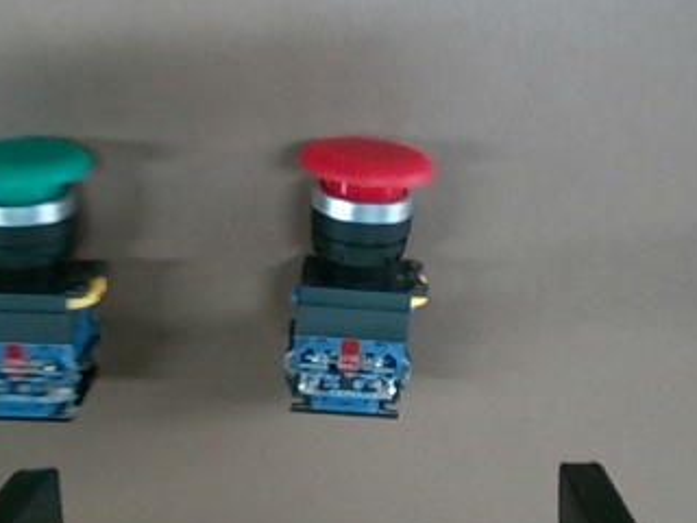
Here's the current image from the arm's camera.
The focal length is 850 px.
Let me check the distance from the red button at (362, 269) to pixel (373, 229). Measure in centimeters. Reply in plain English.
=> 1.3 centimeters or so.
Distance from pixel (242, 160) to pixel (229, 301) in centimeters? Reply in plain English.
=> Estimated: 4.7 centimeters.
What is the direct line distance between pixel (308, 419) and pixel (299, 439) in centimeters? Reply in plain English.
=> Approximately 0.8 centimeters.
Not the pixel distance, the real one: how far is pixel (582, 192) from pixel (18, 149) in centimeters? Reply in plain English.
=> About 17.3 centimeters.
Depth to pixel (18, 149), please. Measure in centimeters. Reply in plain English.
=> I'd estimate 24.8 centimeters.
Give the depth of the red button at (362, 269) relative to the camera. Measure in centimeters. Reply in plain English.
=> The red button at (362, 269) sits about 24.6 centimeters away.
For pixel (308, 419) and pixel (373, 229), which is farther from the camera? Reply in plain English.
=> I think pixel (308, 419).
